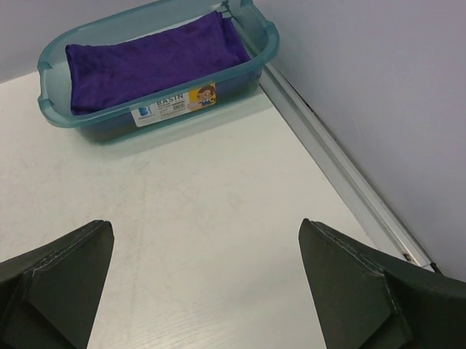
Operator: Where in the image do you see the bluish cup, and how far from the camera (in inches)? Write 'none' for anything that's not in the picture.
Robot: none
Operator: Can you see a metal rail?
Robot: yep
